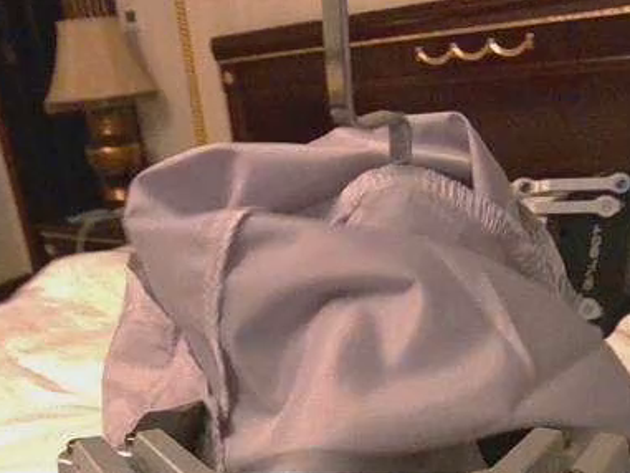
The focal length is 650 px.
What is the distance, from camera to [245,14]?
2.387 m

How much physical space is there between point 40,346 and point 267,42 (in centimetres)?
136.9

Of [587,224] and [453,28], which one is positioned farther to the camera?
[453,28]

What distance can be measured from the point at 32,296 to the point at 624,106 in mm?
1620

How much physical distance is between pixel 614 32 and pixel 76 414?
1529 millimetres

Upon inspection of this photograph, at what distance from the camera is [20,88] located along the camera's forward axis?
3.517m

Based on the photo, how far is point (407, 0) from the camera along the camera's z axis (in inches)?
80.05

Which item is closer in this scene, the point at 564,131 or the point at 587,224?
the point at 587,224

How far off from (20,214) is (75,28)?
5.117ft

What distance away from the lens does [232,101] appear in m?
2.434

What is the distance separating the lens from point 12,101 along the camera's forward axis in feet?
11.495

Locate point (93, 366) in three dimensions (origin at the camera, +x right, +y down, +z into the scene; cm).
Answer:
(-41.0, 24.0, 118.3)

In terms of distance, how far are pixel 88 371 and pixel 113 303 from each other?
0.355m

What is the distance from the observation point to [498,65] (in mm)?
1862

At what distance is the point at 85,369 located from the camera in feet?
3.853

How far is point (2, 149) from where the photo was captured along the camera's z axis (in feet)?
11.684

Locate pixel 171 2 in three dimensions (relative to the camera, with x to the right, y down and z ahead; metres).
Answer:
(-0.565, -0.915, 2.576)

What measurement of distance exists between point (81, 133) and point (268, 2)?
159.7cm

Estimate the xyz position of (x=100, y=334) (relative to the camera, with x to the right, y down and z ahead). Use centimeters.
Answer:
(-45.1, 20.7, 134.6)

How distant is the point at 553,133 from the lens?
6.009ft
